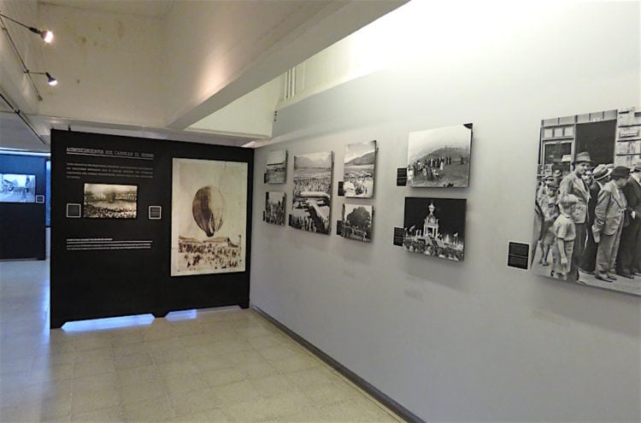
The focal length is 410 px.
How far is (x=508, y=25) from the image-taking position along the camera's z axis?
2502 millimetres

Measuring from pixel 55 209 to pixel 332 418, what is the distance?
4.21 meters

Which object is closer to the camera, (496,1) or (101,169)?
(496,1)

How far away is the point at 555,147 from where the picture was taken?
2.21 metres

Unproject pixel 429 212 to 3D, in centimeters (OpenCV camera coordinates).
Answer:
(80, 1, 300)

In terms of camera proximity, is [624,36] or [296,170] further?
[296,170]

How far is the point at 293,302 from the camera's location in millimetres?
5000

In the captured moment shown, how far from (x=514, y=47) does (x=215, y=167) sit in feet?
14.6

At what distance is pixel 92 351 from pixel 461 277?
13.0 feet

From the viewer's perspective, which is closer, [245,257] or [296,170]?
[296,170]

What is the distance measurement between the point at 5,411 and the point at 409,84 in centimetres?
409

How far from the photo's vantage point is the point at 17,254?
31.4ft

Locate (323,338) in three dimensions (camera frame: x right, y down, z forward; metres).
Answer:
(0.03, 1.37, 4.37)

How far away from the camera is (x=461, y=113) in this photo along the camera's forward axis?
2.81m

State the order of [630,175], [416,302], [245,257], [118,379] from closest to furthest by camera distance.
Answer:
[630,175] < [416,302] < [118,379] < [245,257]

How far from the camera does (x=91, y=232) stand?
5.30 meters

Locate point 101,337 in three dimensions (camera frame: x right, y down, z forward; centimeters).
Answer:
(-263, 151, 488)

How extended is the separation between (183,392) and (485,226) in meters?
2.91

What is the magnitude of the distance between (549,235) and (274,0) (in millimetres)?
1956

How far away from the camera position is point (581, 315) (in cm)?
211

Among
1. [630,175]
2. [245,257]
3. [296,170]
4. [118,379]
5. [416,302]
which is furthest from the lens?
[245,257]

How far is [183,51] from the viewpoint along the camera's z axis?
4078 millimetres

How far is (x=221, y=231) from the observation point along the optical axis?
6082 millimetres
